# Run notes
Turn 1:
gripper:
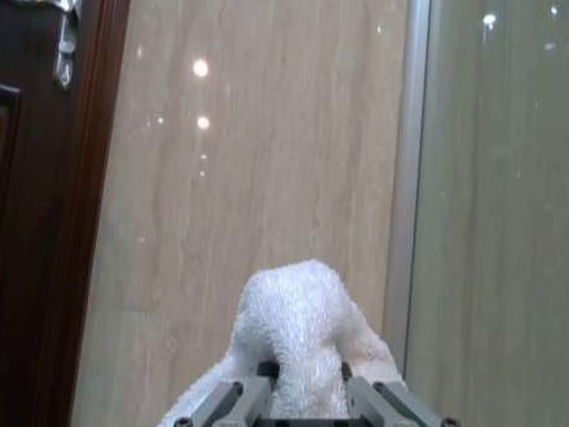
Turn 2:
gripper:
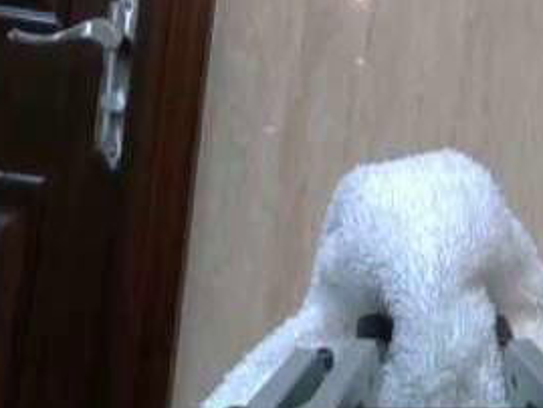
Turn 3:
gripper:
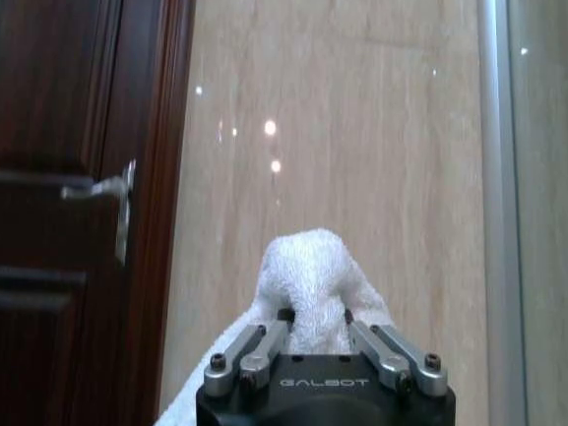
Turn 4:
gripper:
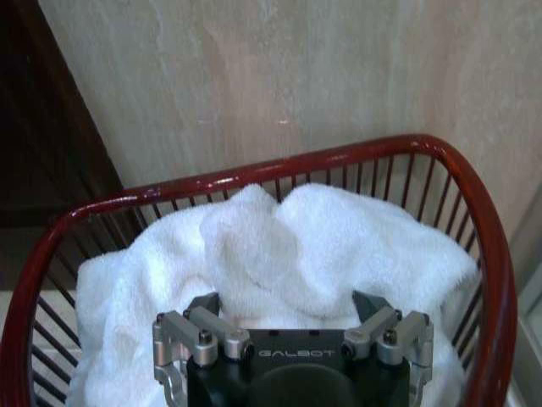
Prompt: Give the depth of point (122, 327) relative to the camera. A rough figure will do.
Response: around 20 cm

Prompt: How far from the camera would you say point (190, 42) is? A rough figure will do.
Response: around 24 cm

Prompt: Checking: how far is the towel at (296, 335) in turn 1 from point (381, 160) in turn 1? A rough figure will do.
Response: around 61 cm

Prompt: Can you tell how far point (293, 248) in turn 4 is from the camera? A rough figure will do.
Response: around 24 cm

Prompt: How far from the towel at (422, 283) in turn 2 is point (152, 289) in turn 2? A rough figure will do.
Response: around 48 cm

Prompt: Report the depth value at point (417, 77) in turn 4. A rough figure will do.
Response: around 25 cm

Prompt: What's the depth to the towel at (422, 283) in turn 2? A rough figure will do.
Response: around 18 cm

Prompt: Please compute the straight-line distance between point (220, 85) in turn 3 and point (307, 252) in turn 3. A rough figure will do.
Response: around 42 cm

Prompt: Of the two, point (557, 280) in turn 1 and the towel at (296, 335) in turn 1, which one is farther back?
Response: point (557, 280) in turn 1

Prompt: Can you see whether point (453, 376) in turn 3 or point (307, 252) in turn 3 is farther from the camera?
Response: point (453, 376) in turn 3

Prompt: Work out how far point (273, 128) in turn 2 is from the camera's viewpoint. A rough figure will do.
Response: around 64 cm

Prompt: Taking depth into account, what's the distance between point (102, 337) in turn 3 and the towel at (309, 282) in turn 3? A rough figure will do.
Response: around 55 cm

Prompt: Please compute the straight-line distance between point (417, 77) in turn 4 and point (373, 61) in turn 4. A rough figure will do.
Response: around 4 cm

